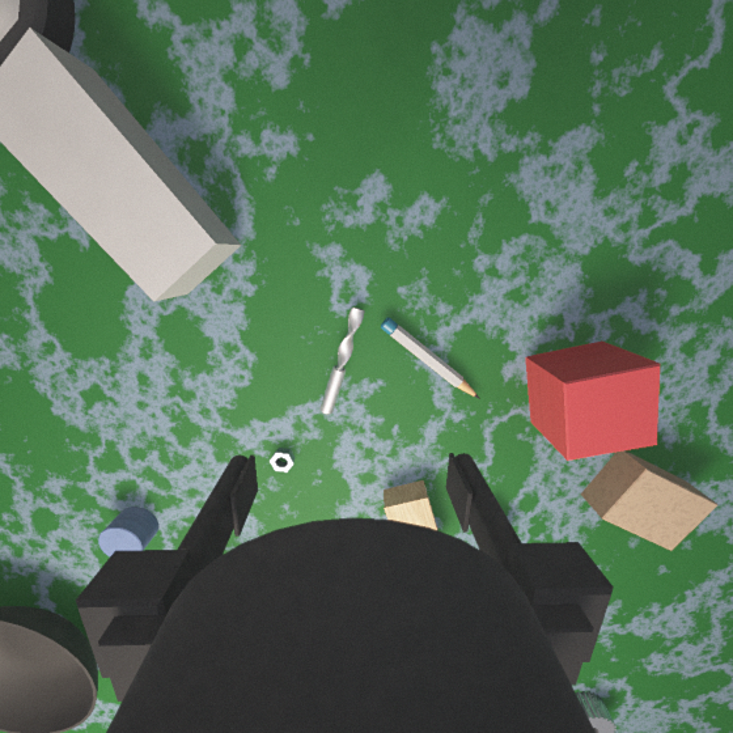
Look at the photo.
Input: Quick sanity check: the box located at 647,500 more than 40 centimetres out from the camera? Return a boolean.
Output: false
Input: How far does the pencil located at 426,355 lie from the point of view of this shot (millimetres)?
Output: Estimated at 240 millimetres.
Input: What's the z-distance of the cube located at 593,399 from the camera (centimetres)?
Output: I'd estimate 20.0 centimetres.
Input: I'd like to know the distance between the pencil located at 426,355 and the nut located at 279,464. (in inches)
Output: The distance is about 5.8 inches.
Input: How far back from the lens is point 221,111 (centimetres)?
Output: Approximately 20.4 centimetres.
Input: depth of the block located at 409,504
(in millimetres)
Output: Looks like 265 millimetres.
